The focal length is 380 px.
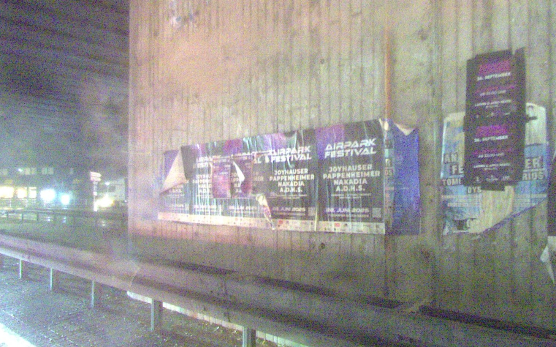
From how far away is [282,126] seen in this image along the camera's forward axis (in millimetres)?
3394

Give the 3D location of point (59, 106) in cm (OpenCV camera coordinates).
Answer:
(-856, -255, 1509)

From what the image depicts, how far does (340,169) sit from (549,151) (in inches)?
52.9

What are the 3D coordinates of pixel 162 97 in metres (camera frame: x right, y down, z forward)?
(-1.40, -0.89, 4.64)

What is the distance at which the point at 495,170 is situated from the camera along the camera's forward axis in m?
2.28

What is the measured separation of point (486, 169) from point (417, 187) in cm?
47

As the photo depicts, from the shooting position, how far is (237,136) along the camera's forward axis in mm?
3787

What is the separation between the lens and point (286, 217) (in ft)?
10.9

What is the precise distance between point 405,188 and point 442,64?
85cm

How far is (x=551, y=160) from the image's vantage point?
212cm

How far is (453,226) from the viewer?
2.42 meters

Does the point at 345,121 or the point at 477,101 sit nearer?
the point at 477,101

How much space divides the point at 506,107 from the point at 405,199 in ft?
2.78

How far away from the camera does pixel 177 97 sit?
4.44 m

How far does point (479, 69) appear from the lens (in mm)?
2388

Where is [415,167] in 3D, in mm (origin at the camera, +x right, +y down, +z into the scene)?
(979, -43, 2693)

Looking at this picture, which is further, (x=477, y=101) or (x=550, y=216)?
(x=477, y=101)

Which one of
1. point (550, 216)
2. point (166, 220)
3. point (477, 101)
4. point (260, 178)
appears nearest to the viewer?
point (550, 216)

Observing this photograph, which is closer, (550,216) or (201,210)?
(550,216)

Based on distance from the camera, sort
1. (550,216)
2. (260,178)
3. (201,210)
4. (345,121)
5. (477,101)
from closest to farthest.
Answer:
(550,216), (477,101), (345,121), (260,178), (201,210)

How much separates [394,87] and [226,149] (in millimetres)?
1798

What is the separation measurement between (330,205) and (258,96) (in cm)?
127

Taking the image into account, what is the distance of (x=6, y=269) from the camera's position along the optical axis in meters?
7.08
